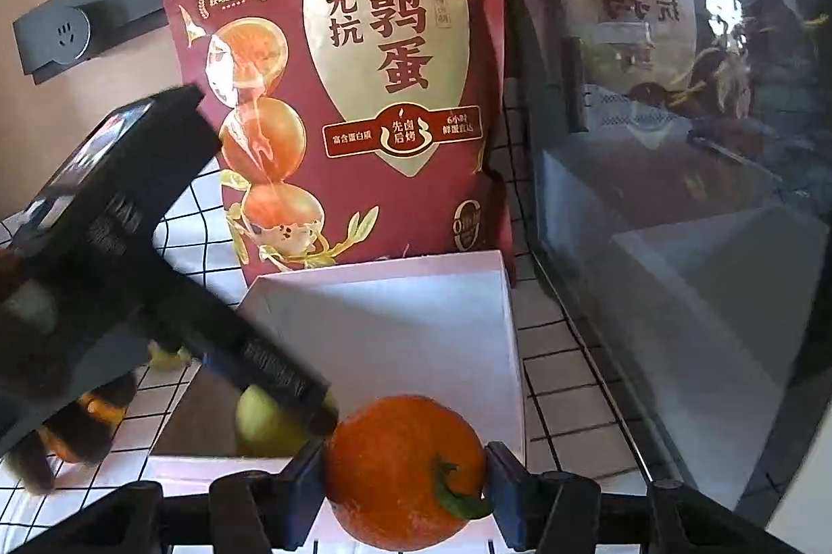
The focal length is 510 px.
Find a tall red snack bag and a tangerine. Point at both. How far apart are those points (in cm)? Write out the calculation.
Tall red snack bag: at (338, 36), depth ≈ 31.3 cm
Tangerine: at (405, 467), depth ≈ 11.7 cm
Gap across the image ≈ 25.0 cm
Depth gap = 31.3 - 11.7 = 19.6 cm
Distance = sqrt(gap across the image^2 + depth gap^2) = sqrt(25.0^2 + 19.6^2) = 31.8 cm
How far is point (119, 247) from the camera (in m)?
0.160
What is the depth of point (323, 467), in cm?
12.2
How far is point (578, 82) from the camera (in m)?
0.247
